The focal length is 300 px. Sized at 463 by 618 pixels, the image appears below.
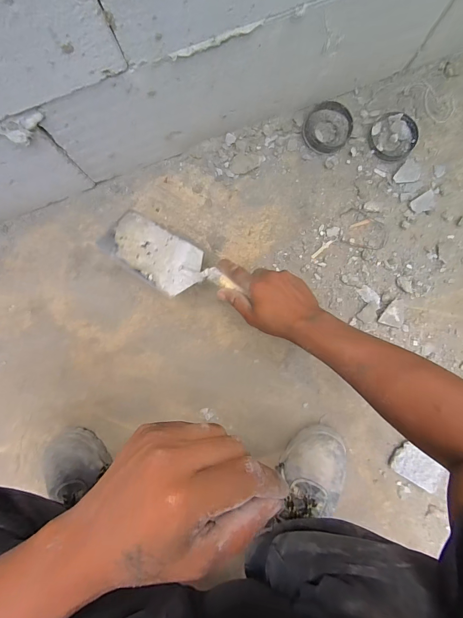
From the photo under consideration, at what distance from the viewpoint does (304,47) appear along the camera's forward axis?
0.42 metres

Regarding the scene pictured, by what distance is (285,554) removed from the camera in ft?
0.92

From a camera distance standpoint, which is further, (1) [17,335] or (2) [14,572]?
(1) [17,335]

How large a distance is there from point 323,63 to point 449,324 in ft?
1.61

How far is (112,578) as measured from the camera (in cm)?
16.5

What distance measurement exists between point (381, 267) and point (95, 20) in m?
0.53

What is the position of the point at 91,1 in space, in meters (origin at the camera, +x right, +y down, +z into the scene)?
(-0.129, -0.283, 0.278)

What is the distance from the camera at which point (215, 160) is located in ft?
1.83

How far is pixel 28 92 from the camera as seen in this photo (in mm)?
340

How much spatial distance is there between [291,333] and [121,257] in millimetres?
256

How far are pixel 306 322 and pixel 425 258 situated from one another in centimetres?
35.5

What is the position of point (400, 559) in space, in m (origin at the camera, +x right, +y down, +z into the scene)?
(0.120, 0.177, 0.214)

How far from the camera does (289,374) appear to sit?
0.55 metres

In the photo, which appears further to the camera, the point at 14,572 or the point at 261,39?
the point at 261,39

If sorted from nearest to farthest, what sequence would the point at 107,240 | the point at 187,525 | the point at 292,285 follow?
the point at 187,525 < the point at 292,285 < the point at 107,240

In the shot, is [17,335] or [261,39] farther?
[17,335]

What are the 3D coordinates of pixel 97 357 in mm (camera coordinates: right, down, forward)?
(-248, 89, 560)

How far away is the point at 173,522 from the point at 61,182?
1.849 feet

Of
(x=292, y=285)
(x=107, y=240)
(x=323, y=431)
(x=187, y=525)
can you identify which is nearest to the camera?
(x=187, y=525)

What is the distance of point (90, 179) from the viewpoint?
1.757ft

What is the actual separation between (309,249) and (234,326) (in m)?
0.20

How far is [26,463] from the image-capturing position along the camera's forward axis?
0.57 m

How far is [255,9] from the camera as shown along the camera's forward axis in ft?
1.13
